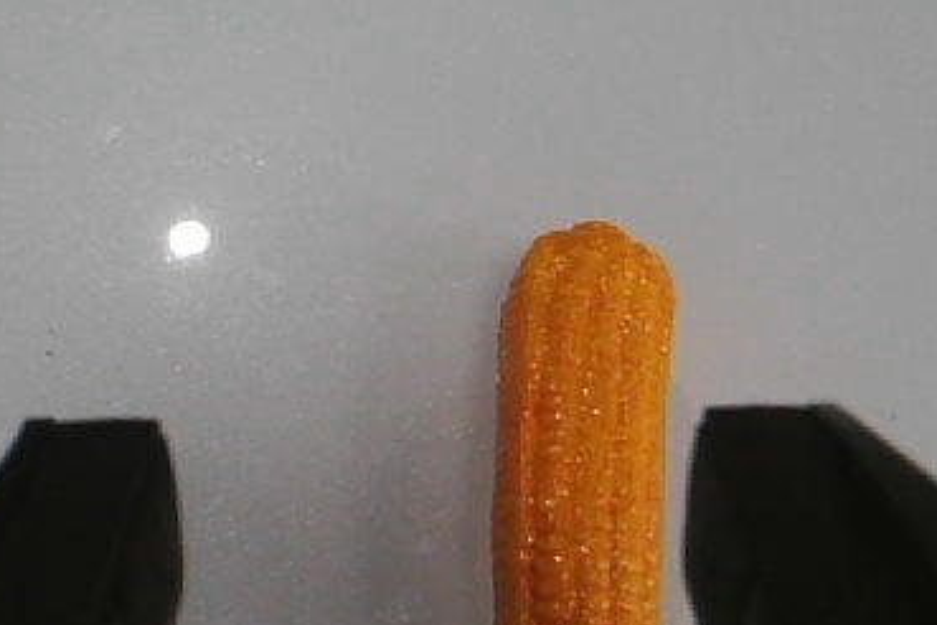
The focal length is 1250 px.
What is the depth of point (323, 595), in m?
0.32
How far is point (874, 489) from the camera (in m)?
0.09
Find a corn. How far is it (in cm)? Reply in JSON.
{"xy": [590, 316], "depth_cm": 31.9}
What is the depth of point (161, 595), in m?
0.10
